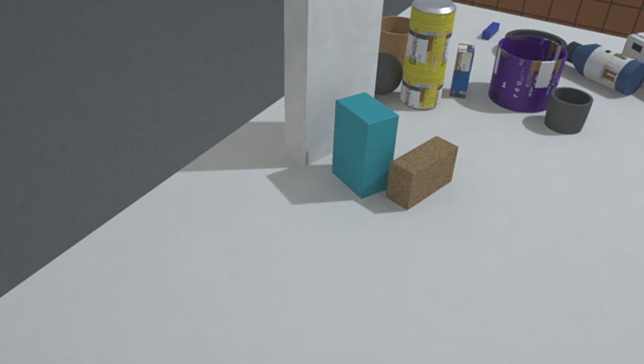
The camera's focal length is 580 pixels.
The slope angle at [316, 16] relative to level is 90 deg.
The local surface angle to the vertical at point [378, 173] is 0 deg.
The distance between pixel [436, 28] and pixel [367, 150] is 21.4 centimetres.
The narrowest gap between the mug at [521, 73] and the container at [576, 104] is 1.1 centimetres.
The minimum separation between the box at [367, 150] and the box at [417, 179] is 0.7 centimetres.
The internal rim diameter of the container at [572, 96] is 4.3 centimetres.
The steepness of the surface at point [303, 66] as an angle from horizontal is 90 deg.
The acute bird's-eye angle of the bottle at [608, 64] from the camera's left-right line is 57 deg.
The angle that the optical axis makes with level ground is 36 deg.
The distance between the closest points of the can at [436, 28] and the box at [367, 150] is 14.7 centimetres.
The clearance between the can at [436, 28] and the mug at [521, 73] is 7.0 centimetres.
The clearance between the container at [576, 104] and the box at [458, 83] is 10.3 centimetres.
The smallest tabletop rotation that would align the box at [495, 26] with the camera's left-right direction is 58 deg.
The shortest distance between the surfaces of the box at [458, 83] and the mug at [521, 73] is 2.9 centimetres.
